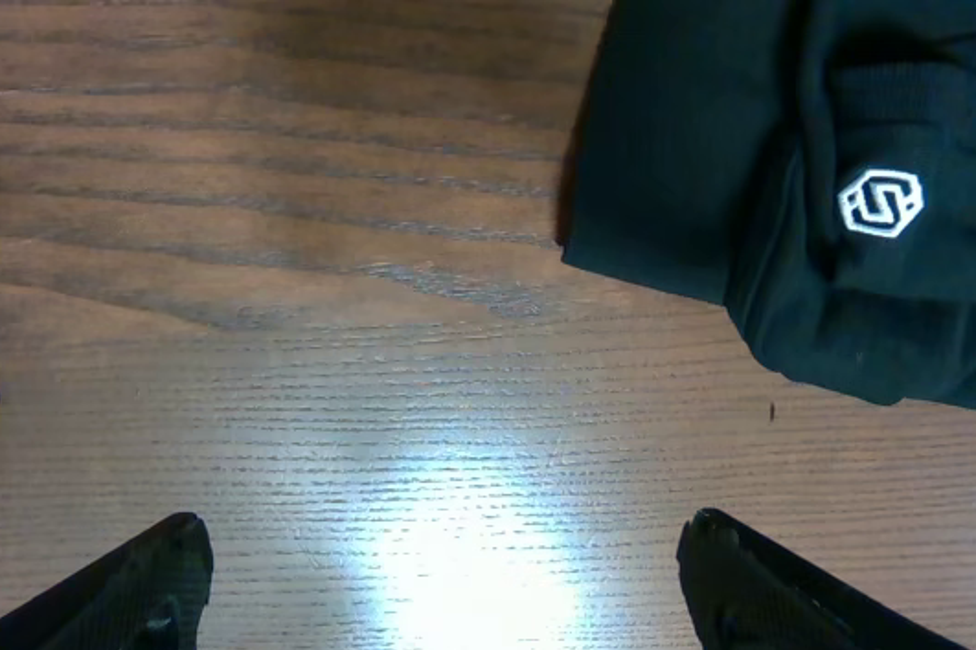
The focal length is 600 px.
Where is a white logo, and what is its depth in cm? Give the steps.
Pixel: (881, 199)
Edge pixels: (881, 169), (881, 235)
Size in the image = 235 - 169 = 66 px
Physical size ≈ 1.6 cm
Depth = focal length * physical size / size in the image = 600 * 1.6 / 66 = 14.5 cm
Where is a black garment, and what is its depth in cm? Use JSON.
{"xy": [763, 100], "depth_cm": 17.3}
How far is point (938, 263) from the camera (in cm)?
16.2
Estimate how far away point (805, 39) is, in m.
0.16
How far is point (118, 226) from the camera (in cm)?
17.6
